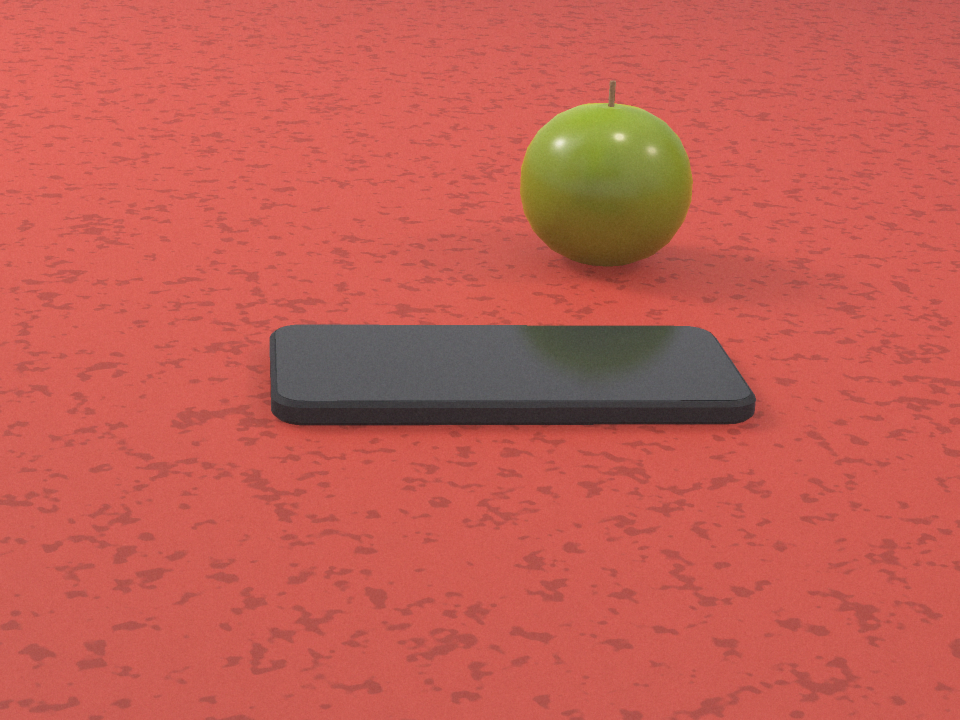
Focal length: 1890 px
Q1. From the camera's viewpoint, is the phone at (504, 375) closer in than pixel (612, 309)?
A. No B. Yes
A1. B

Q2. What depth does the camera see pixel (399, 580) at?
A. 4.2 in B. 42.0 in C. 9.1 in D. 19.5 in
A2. D

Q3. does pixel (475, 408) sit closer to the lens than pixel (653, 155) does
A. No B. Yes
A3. B

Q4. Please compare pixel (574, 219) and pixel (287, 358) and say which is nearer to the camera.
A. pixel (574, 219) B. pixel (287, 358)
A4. B

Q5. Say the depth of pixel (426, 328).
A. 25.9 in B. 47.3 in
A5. A

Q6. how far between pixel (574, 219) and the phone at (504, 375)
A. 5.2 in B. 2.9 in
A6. A

